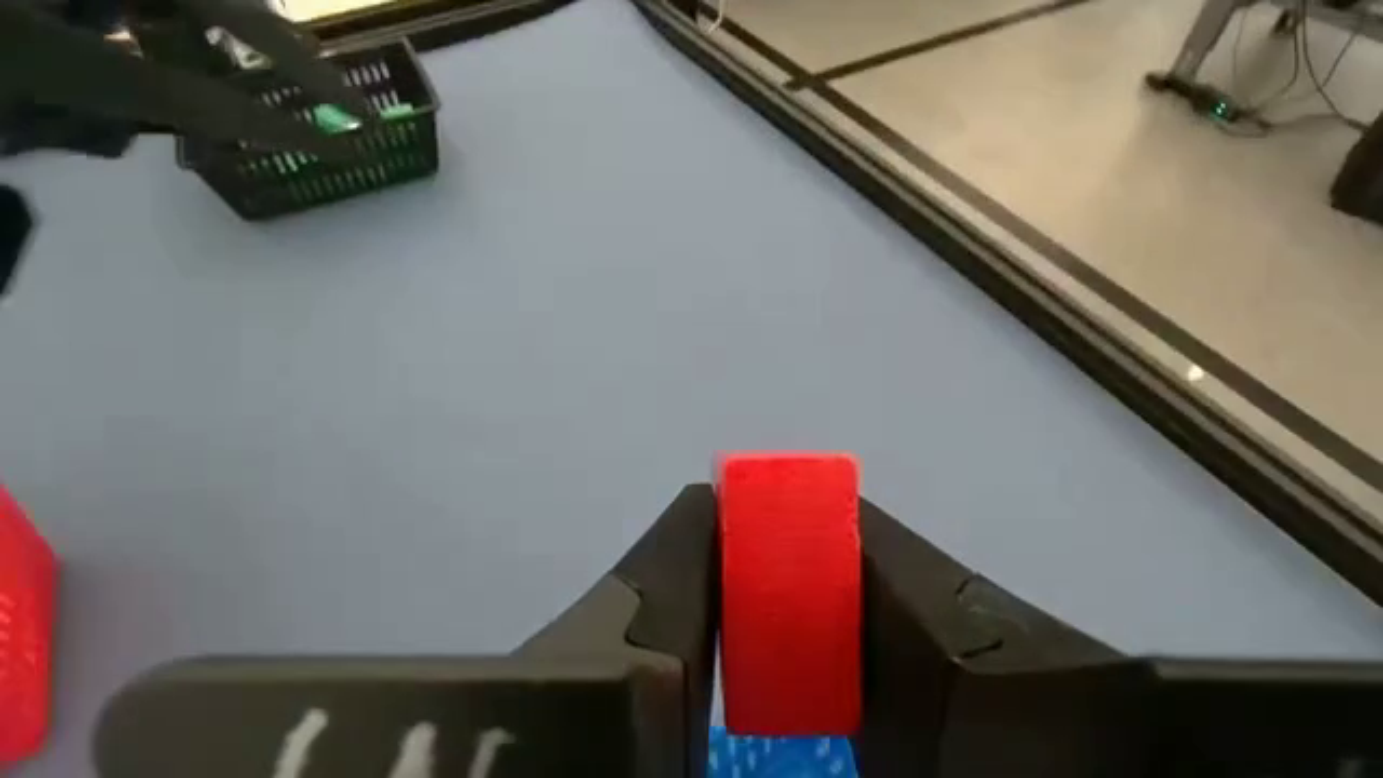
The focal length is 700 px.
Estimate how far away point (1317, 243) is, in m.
1.734
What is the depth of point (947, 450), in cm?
32.8
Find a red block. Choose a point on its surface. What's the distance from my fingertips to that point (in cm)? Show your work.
Where the fingertips would meet: pixel (761, 511), depth ~ 10.9 cm
Red block: pixel (789, 493), depth ~ 7.8 cm
Forward = object depth - fingertip depth = 7.8 - 10.9 = -3.1 cm
Right of the fingertips ~ 0.0 cm
Down from the fingertips ~ -0.7 cm
Total distance = sqrt(forward**2 + right**2 + down**2) = sqrt((-3.1)**2 + 0.0**2 + (-0.7)**2) = 3.2 cm
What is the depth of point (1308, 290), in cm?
162.9
